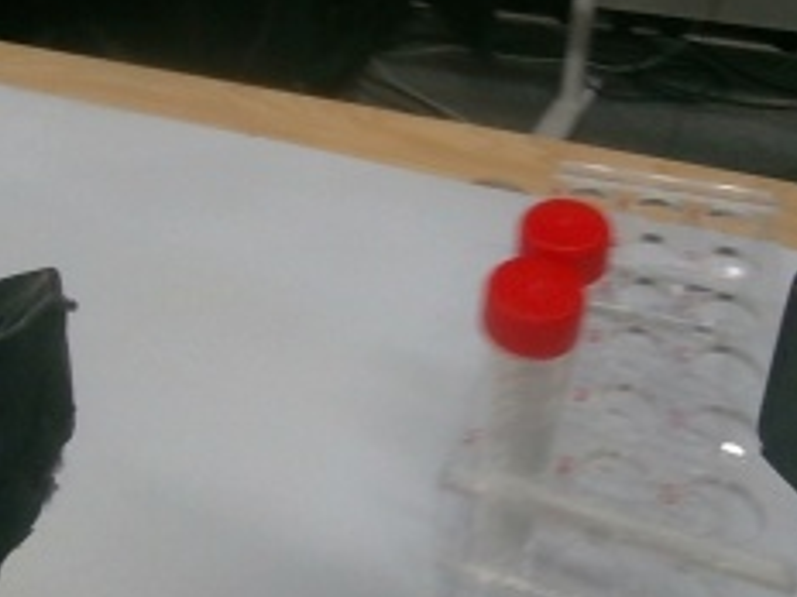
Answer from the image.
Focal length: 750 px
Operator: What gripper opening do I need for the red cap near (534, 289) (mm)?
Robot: 19
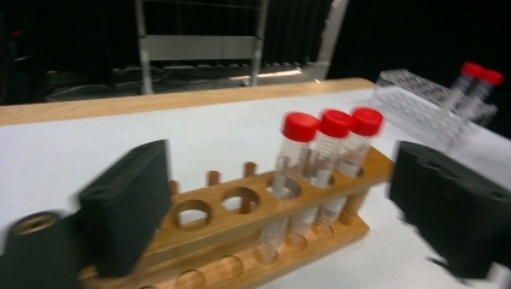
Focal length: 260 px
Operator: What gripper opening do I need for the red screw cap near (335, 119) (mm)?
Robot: 18
